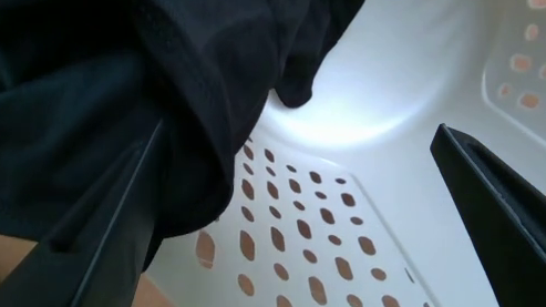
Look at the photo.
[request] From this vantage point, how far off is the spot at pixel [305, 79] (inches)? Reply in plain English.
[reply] The spot at pixel [305, 79] appears at a camera distance of 15 inches.
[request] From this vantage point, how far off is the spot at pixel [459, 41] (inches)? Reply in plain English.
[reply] The spot at pixel [459, 41] appears at a camera distance of 15 inches.
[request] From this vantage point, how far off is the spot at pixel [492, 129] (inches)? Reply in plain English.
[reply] The spot at pixel [492, 129] appears at a camera distance of 14 inches.
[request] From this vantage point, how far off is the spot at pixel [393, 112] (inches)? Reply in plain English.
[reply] The spot at pixel [393, 112] appears at a camera distance of 17 inches.
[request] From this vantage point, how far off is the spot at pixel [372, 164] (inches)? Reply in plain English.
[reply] The spot at pixel [372, 164] appears at a camera distance of 17 inches.
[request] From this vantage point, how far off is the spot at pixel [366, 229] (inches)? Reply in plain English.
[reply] The spot at pixel [366, 229] appears at a camera distance of 13 inches.
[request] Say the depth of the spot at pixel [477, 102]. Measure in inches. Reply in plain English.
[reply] The z-distance from the camera to the spot at pixel [477, 102] is 15 inches.
